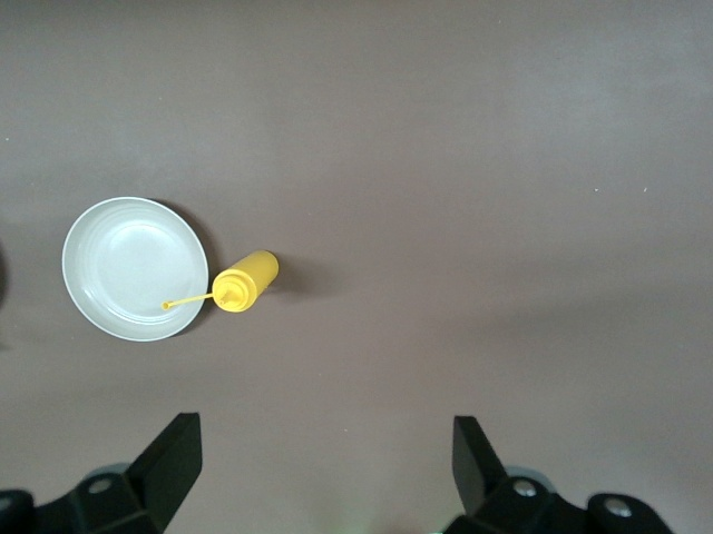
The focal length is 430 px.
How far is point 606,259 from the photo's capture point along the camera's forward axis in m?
0.589

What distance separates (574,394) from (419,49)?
0.526 m

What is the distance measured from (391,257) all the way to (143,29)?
434 mm

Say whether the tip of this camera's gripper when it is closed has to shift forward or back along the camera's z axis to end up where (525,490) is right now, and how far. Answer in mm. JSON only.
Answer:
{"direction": "back", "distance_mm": 61}

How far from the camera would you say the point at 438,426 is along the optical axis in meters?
0.639

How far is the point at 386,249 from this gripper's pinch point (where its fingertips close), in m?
0.438

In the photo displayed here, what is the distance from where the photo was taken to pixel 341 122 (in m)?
0.560

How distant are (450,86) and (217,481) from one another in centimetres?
66.6

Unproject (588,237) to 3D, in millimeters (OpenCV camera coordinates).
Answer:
(313, -43, 584)

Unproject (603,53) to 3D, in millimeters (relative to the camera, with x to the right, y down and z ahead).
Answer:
(309, -272, 540)

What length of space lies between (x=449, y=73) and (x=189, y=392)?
22.57 inches

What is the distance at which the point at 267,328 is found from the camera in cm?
61.5

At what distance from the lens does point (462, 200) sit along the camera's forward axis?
577 millimetres

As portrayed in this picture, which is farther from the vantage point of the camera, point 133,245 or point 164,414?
point 164,414

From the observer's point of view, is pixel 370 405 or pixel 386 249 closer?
pixel 386 249

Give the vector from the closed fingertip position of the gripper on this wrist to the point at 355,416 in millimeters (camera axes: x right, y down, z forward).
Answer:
(6, 160, 475)

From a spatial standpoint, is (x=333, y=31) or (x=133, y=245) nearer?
(x=333, y=31)

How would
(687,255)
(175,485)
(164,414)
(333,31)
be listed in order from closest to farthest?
1. (175,485)
2. (333,31)
3. (687,255)
4. (164,414)

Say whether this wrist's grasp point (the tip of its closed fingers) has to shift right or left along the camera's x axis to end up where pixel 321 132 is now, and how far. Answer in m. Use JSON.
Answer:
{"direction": "left", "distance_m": 0.039}

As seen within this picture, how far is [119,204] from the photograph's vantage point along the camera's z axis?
56.9 centimetres

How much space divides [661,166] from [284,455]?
669 mm

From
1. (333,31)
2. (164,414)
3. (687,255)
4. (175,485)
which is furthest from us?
(164,414)

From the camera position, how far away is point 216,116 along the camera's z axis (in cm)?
56.2

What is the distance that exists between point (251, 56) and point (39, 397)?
0.587 m

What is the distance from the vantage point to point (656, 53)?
0.539 metres

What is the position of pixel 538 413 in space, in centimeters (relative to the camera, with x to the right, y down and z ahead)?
(26.5, 21.4, 63.2)

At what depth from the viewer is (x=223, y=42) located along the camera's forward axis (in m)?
0.545
